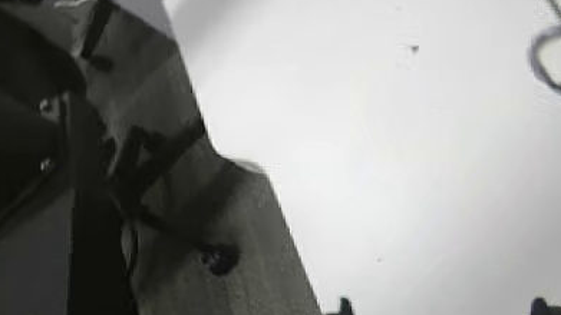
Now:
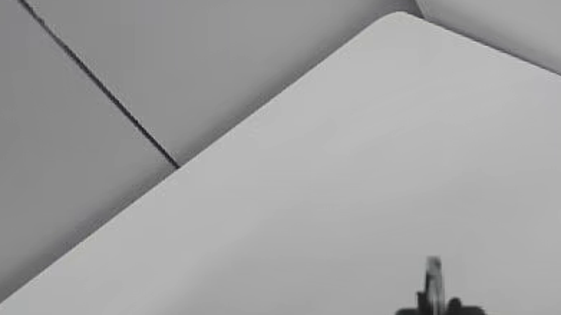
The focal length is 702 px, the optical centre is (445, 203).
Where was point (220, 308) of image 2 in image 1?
out of view
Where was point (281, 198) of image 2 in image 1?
out of view
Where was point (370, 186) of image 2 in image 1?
out of view
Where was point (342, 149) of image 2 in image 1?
out of view
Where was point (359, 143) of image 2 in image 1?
out of view
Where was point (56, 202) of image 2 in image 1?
out of view
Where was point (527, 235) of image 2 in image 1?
out of view
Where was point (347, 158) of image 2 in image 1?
out of view
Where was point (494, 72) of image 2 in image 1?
out of view
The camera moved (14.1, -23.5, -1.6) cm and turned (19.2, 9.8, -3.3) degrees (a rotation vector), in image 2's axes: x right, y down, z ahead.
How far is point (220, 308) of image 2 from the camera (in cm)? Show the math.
In image 1: out of view, so can't triangulate
Estimated depth ≈ 55.5 cm
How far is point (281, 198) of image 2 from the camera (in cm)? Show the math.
In image 1: out of view, so can't triangulate
Estimated depth ≈ 63.0 cm
